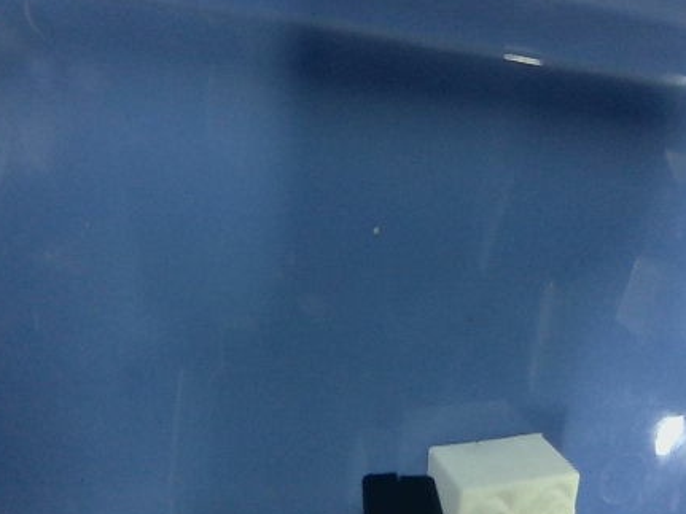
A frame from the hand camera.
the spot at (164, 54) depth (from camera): 14 cm
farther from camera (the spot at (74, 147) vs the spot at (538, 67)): the spot at (538, 67)
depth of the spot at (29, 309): 15 cm
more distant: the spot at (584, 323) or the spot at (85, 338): the spot at (584, 323)
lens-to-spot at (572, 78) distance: 17 cm
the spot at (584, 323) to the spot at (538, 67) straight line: 7 cm
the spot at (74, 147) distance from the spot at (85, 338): 4 cm
